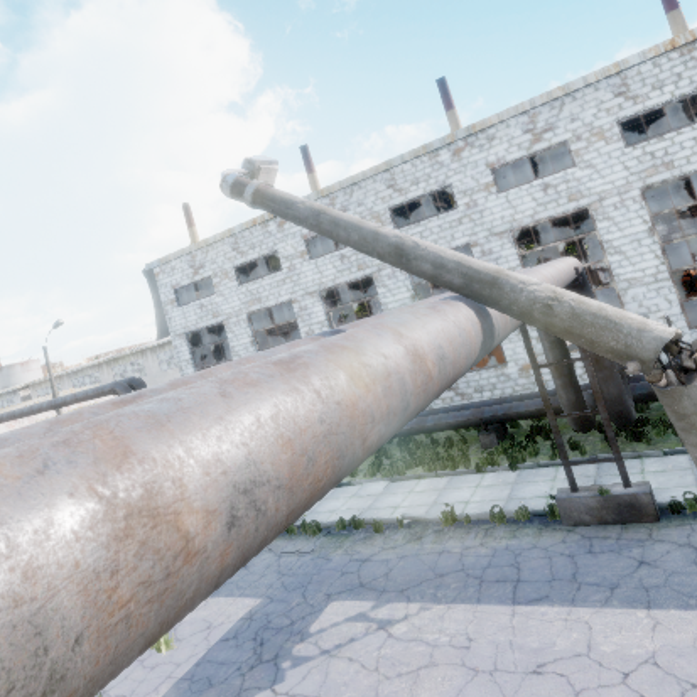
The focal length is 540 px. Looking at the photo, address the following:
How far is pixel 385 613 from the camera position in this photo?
10.9m

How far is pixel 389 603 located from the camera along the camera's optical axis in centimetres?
1116

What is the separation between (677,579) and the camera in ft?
31.8

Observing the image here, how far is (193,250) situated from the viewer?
28037 mm

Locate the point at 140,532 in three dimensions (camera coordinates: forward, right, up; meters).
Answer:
(1.22, -0.46, -0.40)

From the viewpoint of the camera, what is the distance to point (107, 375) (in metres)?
64.5

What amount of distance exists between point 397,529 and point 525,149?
14621 millimetres

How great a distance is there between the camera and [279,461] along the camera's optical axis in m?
1.70

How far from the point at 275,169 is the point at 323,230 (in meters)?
3.25

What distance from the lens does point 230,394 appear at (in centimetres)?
174

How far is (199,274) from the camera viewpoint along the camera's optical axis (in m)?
28.5

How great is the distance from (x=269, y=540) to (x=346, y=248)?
23323mm

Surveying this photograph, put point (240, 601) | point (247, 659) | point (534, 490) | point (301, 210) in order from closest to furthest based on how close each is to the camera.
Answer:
point (301, 210) → point (247, 659) → point (240, 601) → point (534, 490)

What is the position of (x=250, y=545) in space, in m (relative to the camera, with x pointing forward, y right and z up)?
(1.60, -0.28, -0.55)

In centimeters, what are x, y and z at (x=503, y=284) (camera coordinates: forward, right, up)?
(420, 117, 51)

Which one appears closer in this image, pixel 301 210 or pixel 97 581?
pixel 97 581

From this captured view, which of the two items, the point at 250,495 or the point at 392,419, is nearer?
the point at 250,495

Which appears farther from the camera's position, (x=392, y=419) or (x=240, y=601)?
(x=240, y=601)

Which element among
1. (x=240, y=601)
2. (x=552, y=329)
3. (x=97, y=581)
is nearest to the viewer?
(x=97, y=581)

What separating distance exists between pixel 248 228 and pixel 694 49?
62.8 feet

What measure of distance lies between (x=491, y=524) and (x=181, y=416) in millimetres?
12916

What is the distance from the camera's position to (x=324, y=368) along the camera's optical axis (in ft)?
7.19

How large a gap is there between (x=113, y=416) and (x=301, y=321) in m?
24.9
